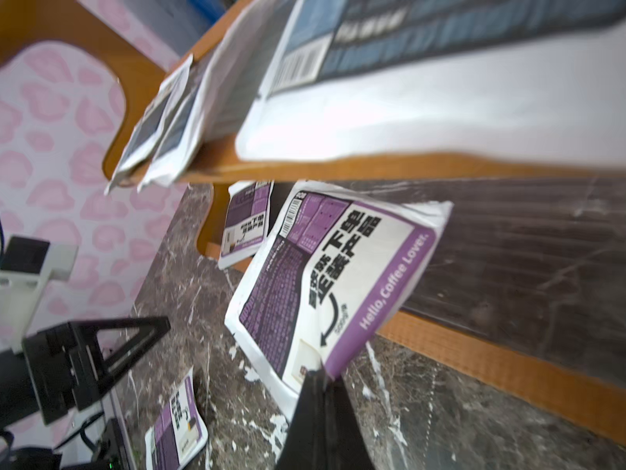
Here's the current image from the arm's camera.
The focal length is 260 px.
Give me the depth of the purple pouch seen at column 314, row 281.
11.2 centimetres
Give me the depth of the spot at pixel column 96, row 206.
58.4 centimetres
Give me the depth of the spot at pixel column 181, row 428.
31.2 centimetres
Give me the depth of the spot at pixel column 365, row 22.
6.3 centimetres
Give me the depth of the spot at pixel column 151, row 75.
33.3 centimetres
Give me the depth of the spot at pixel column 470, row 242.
18.7 centimetres
